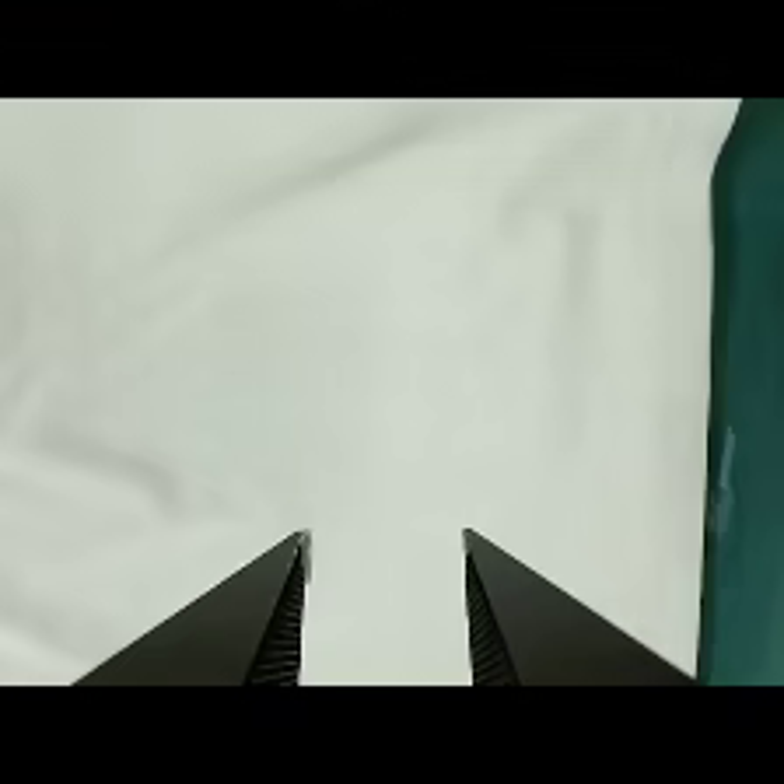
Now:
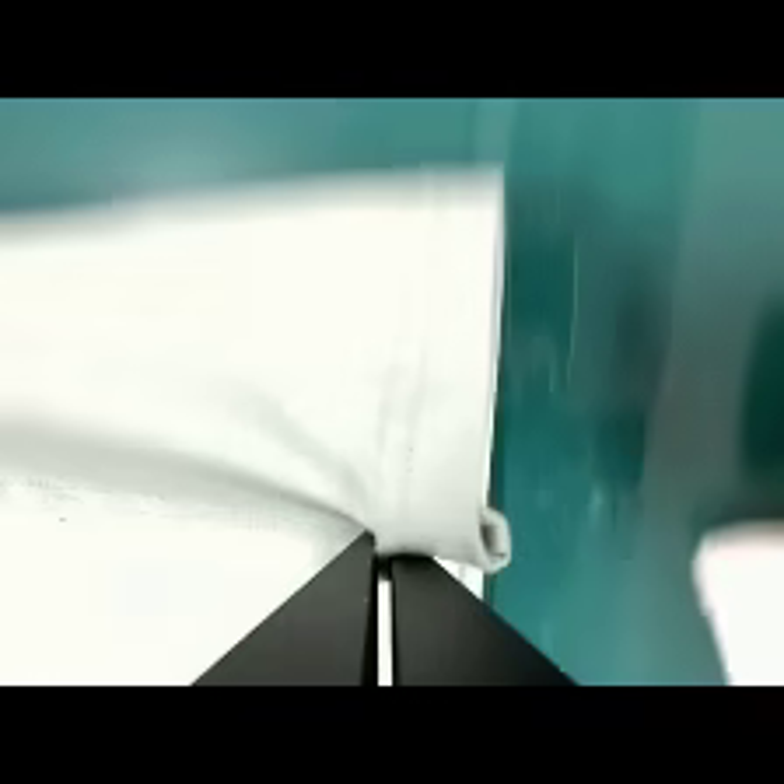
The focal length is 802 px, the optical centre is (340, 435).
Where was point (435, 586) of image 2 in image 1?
on the gripper
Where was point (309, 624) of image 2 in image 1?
on the gripper
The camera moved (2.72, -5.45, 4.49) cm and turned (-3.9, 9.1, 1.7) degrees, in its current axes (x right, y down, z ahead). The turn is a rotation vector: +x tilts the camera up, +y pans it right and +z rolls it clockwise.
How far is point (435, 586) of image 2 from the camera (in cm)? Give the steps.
Same point in image 1: it moves with the camera, so can't triangulate
Depth ≈ 13.8 cm
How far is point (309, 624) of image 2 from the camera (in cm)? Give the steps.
Same point in image 1: it moves with the camera, so can't triangulate
Depth ≈ 12.3 cm
